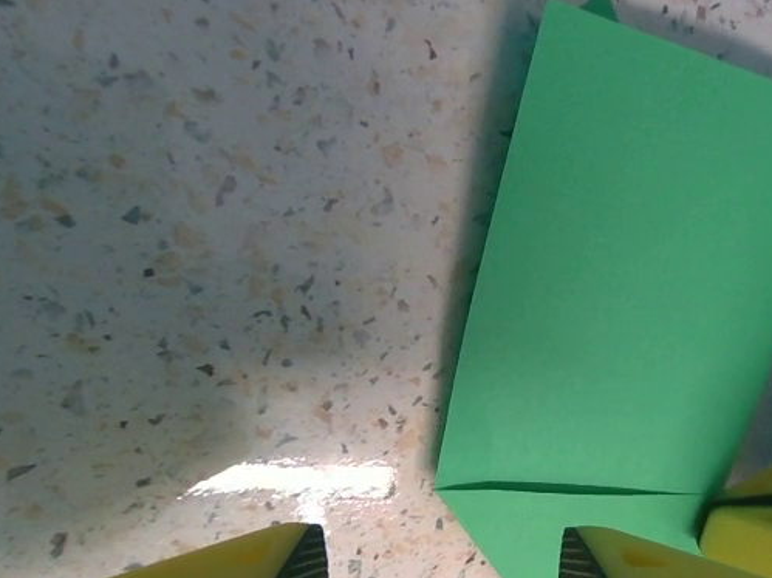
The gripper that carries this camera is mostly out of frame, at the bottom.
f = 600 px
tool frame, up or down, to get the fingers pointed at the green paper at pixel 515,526 The gripper should go down.
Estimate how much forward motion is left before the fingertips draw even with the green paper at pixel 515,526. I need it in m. About 0.040m, forward only.
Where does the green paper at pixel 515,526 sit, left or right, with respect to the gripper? The answer is right.
